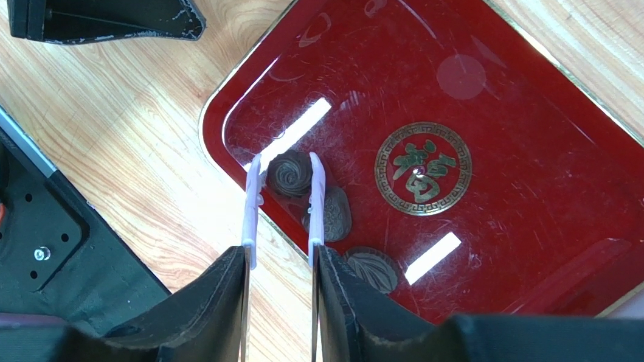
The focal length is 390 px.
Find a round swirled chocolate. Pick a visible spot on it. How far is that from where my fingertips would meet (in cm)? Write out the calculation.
Where the fingertips would meet: at (277, 256), depth ≈ 14.9 cm
Round swirled chocolate: at (288, 176), depth ≈ 24.4 cm
Forward = object depth - fingertip depth = 24.4 - 14.9 = 9.5 cm
Right of the fingertips ≈ 0.6 cm
Down from the fingertips ≈ -3.8 cm
Straight-line distance = √(forward² + right² + down²) = √(9.5² + 0.6² + (-3.8)²) = 10.2 cm
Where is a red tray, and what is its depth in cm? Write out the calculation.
Pixel: (510, 196)
Edges: (280, 21), (605, 307)
Apparent size = √((605 - 280)² + (307 - 21)²) = 433 px
Actual size ≈ 24.3 cm
Distance from the camera = focal length × actual size / apparent size = 390 × 24.3 / 433 = 21.9 cm
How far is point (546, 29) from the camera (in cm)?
21.5
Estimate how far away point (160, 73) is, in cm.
26.2
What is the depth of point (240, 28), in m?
0.249
